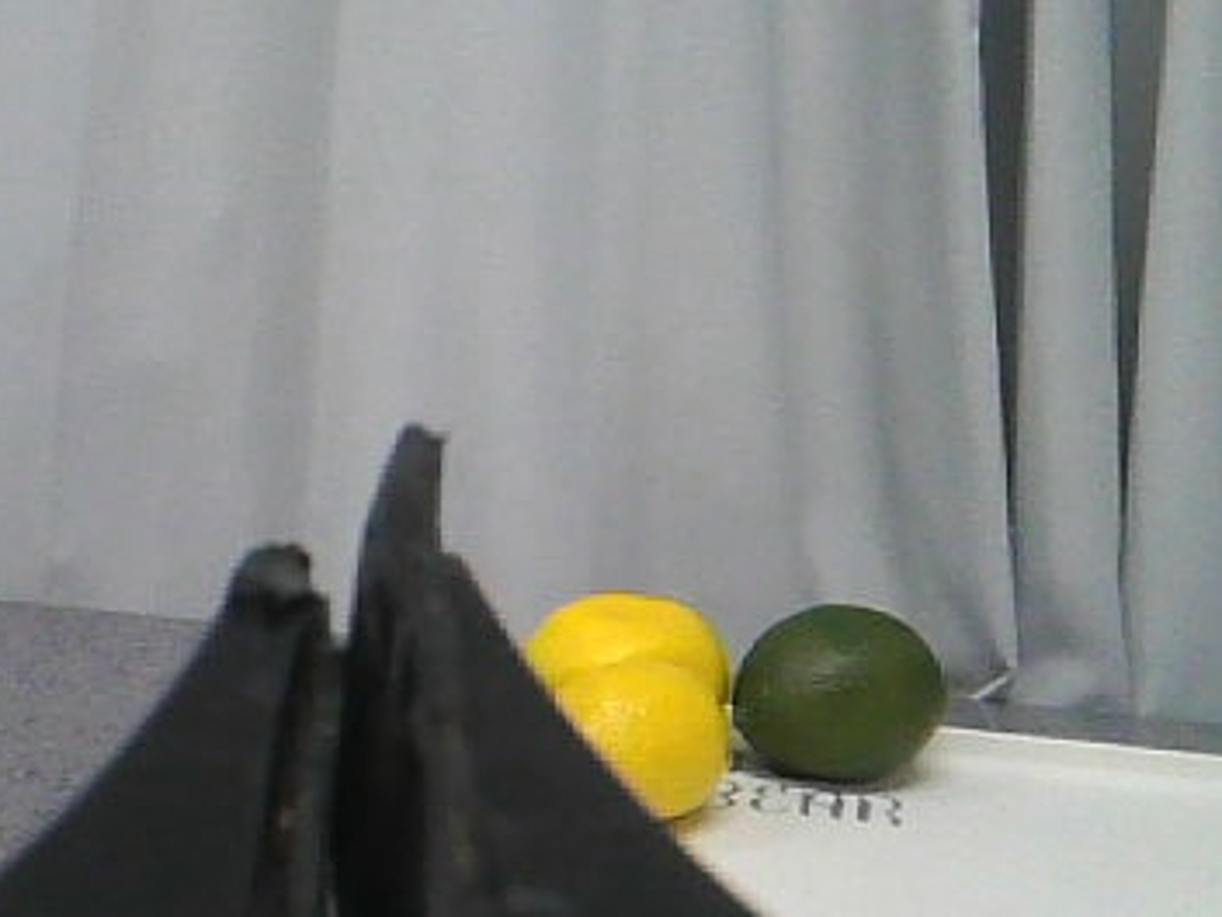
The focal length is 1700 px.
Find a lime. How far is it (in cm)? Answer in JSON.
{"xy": [841, 689], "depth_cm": 65.0}
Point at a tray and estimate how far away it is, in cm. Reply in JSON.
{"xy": [1182, 897], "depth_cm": 59.2}
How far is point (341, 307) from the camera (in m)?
0.816
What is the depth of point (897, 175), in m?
0.791
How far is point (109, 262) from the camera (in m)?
0.809
